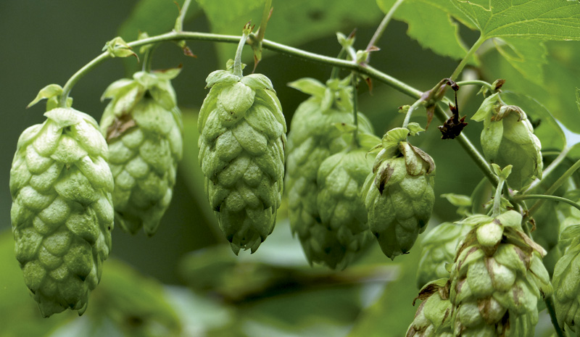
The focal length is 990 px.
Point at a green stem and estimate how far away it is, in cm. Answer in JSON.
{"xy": [296, 53], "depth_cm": 22.3}
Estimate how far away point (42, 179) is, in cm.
20.1
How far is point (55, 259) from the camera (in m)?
0.198
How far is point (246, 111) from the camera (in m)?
0.196
